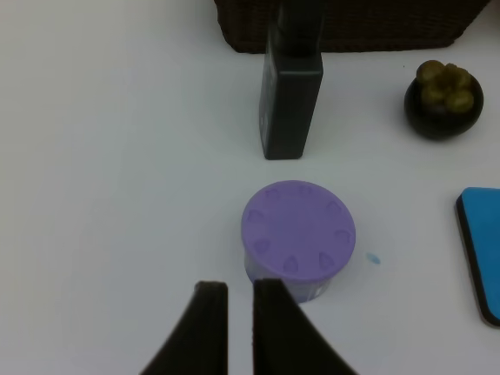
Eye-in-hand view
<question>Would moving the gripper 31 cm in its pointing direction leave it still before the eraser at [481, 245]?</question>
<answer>No.</answer>
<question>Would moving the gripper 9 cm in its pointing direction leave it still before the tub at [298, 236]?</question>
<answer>Yes.</answer>
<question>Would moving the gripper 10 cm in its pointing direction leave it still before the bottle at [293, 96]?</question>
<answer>Yes.</answer>
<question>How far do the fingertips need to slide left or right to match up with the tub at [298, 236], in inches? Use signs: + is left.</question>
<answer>-1.8</answer>
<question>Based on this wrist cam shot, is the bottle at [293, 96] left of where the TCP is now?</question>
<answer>No.</answer>
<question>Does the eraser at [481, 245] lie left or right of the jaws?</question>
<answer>right</answer>
